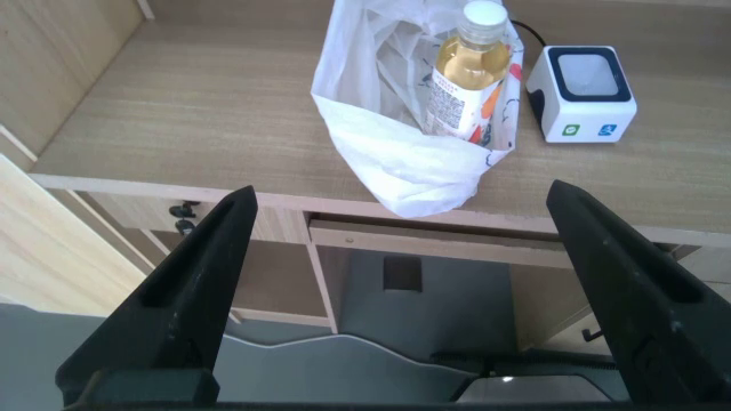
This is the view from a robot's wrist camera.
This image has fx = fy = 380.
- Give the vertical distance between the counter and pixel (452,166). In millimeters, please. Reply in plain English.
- Its height is 58 millimeters.
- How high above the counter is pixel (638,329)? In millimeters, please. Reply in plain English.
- It's 264 millimeters up.
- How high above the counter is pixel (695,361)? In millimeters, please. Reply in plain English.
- It's 276 millimeters up.
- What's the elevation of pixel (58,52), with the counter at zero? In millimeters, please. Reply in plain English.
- It's 58 millimeters up.
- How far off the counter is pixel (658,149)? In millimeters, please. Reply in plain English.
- It's 0 millimeters up.
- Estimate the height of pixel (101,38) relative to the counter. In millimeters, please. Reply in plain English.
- Its height is 31 millimeters.
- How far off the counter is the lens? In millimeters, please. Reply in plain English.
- The camera is at 348 millimeters.
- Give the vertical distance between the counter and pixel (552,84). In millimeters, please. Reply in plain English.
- It's 60 millimeters up.
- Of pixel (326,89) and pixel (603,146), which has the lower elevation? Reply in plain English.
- It's pixel (603,146).
